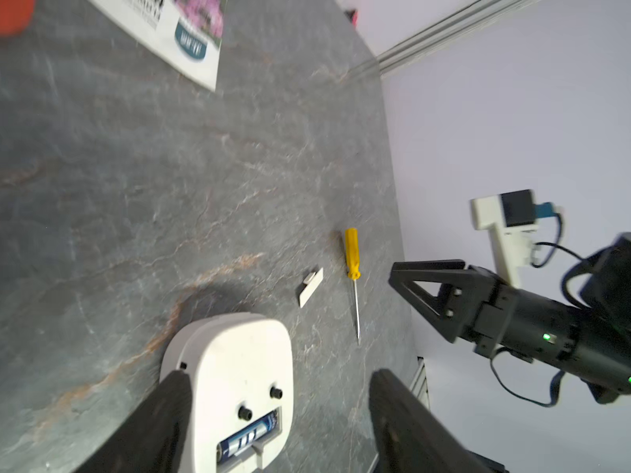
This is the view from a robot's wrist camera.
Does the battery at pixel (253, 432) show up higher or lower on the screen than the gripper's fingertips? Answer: lower
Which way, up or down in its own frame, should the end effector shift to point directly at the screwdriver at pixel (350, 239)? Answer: down
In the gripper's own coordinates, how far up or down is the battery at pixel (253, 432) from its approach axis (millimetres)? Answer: 95 millimetres down
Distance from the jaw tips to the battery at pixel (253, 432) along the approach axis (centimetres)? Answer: 3.5 centimetres
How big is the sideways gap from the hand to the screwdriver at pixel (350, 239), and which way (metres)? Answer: 0.104 metres to the right
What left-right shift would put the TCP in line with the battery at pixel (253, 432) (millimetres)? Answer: 15 millimetres to the left
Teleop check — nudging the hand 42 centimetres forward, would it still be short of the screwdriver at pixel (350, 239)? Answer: nope
